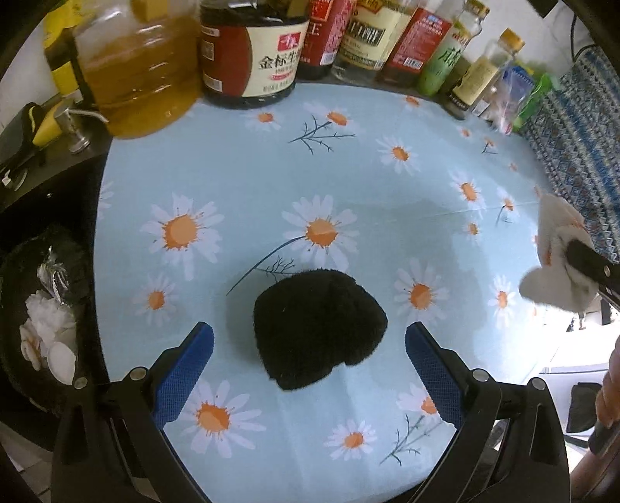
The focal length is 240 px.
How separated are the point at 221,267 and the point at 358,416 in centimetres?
14.9

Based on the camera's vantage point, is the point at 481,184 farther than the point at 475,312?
Yes

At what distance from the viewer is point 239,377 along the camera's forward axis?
14.0cm

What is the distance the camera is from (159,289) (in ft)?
0.47

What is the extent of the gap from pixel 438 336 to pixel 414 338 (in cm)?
10.5

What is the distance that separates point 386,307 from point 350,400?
77mm

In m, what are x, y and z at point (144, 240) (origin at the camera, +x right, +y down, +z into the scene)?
(-0.125, -0.013, 0.148)

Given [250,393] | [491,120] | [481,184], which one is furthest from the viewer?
[491,120]

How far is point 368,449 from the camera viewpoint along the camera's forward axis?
14.2 centimetres

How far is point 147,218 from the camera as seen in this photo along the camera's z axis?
0.15 metres

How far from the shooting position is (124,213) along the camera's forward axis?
0.484ft

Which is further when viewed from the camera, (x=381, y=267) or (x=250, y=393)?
(x=381, y=267)

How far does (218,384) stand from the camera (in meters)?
0.14

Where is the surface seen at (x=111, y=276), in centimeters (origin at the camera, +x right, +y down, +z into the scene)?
(-15.1, 1.3, 13.3)

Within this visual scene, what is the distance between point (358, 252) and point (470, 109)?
0.33m

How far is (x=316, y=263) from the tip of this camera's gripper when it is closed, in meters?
0.05

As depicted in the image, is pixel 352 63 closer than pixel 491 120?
Yes

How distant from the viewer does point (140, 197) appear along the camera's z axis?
0.506 feet

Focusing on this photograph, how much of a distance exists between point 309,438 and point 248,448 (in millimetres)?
45

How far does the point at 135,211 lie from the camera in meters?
0.15

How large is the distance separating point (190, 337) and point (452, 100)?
1.420 ft

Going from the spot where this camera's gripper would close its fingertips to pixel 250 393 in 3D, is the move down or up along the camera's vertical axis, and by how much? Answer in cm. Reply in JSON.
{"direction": "down", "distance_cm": 5.6}

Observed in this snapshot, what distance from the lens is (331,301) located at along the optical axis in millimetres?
117

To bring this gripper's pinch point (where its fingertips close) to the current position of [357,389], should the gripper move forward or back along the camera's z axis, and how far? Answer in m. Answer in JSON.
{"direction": "forward", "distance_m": 0.024}

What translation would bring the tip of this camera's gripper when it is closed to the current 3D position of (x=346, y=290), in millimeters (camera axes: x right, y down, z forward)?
(19, -18, -7)

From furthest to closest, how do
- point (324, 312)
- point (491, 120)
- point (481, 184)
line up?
point (491, 120)
point (481, 184)
point (324, 312)

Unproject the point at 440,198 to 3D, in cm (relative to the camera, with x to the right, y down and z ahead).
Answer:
(13.8, -6.4, 22.3)
